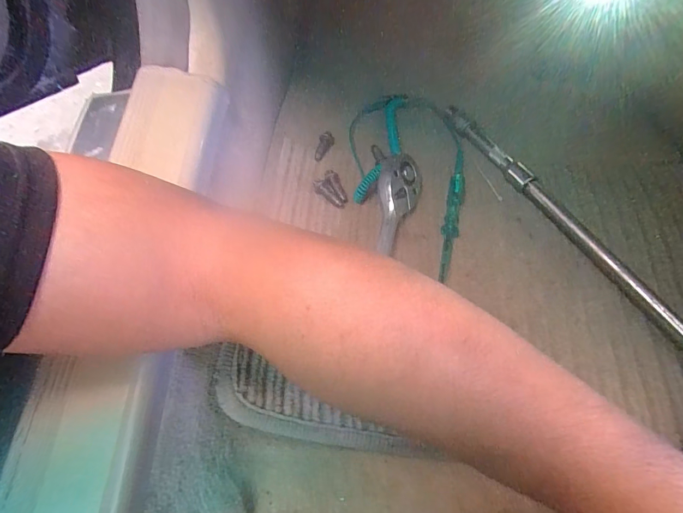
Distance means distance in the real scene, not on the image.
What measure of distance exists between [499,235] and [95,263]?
33.5cm

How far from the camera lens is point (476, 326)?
0.585 feet

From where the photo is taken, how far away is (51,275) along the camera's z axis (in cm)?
16.0

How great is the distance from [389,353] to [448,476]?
0.178 meters

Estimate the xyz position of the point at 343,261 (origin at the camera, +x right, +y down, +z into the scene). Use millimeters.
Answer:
(1, 2, 189)

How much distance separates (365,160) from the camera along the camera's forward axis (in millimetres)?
450

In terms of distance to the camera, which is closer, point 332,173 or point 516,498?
point 516,498

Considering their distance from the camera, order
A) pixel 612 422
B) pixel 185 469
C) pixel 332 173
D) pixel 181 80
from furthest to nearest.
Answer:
pixel 332 173, pixel 181 80, pixel 185 469, pixel 612 422

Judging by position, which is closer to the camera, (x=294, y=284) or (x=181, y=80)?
(x=294, y=284)

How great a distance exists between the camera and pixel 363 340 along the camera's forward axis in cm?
17.7

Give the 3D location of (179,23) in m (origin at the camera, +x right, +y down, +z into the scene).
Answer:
(-0.128, -0.184, 0.311)

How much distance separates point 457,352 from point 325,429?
16.1cm

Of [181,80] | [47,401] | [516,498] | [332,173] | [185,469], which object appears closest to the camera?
[47,401]

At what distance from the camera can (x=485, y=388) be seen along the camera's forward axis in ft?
0.543

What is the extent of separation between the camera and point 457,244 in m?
0.372

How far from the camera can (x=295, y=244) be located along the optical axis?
0.198 metres

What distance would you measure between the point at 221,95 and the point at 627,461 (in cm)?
34.6

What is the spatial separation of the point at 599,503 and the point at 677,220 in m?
0.338

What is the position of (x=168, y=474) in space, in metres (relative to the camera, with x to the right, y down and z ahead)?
(-0.103, 0.131, 0.236)

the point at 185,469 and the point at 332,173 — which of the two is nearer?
the point at 185,469

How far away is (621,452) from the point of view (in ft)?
0.486

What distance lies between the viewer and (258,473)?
298 mm

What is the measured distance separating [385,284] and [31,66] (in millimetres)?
418
